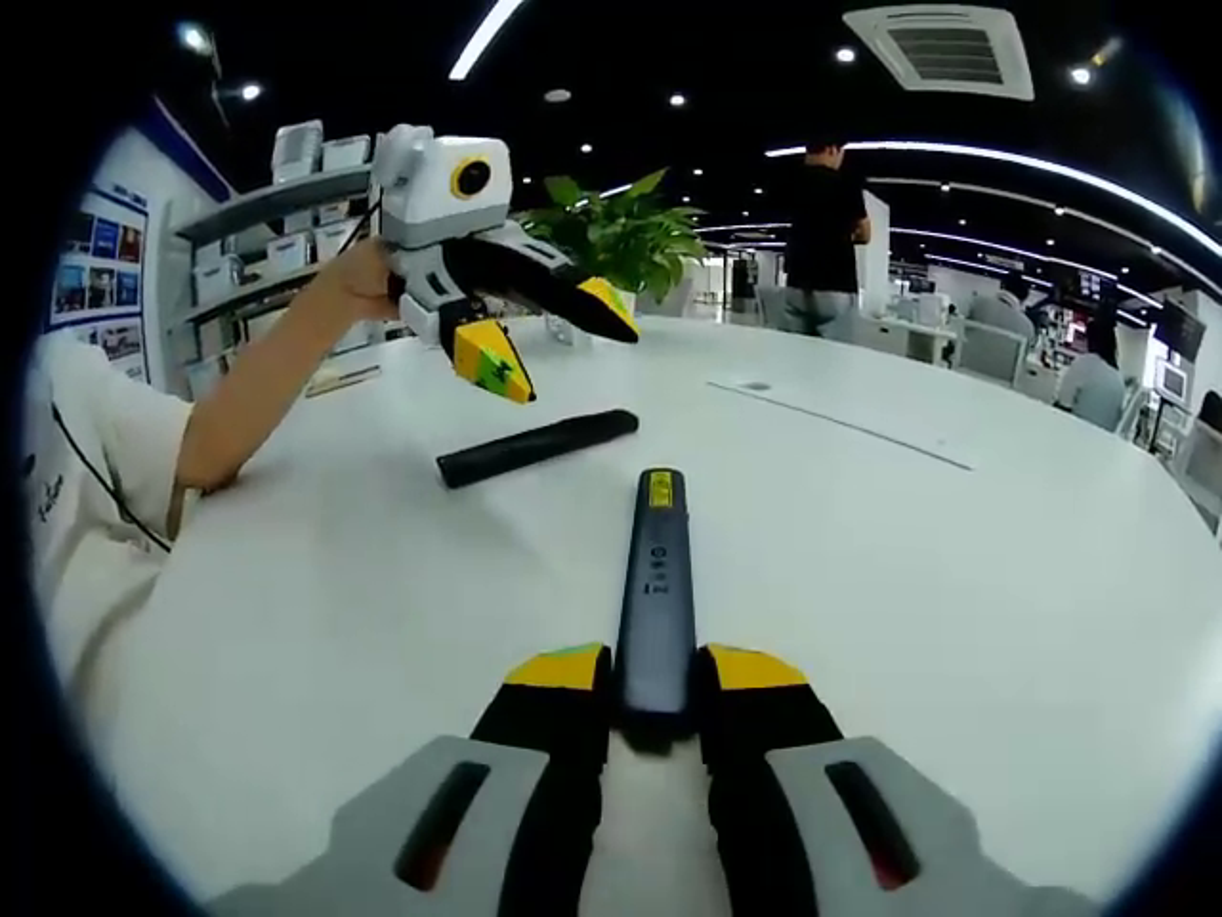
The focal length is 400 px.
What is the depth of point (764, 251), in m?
5.07
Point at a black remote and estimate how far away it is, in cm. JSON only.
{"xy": [537, 446], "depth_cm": 26.2}
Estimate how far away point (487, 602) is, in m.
0.15
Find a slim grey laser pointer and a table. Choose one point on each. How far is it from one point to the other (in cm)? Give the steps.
Slim grey laser pointer: pixel (655, 574), depth ≈ 14.1 cm
Table: pixel (955, 574), depth ≈ 14.5 cm
Difference in the image plane ≈ 14.5 cm
Depth difference = 14.5 - 14.1 = 0.4 cm
Distance = sqrt(difference in the image plane^2 + depth difference^2) = sqrt(14.5^2 + 0.4^2) = 14.5 cm
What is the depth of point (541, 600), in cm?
14.8
